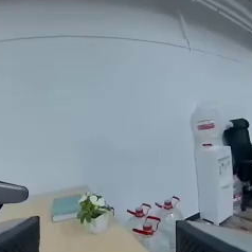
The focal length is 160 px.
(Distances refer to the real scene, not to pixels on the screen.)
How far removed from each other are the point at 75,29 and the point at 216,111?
1.607m

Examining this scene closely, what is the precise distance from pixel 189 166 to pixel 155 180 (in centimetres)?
46.1

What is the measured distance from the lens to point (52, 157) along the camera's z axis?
1133mm

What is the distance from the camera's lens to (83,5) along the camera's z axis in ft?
4.741

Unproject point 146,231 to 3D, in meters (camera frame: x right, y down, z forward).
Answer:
(0.138, 0.623, 0.840)

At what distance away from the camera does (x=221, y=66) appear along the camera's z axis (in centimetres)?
220.4

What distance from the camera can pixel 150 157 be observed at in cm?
148.5

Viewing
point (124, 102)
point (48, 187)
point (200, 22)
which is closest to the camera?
point (48, 187)

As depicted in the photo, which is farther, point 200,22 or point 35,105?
point 200,22

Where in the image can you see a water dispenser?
(214,161)

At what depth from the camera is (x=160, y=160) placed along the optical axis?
5.001 ft

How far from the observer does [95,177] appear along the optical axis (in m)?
1.247

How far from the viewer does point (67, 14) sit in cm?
136.1

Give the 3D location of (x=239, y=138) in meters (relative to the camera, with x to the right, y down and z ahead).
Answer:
(1.521, 0.128, 1.949)

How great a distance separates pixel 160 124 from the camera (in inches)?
62.27

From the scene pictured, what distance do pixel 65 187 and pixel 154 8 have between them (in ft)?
7.347

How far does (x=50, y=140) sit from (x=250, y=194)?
8.014ft

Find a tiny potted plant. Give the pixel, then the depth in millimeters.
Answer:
(94, 211), 472 millimeters

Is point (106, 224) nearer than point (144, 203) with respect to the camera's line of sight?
Yes
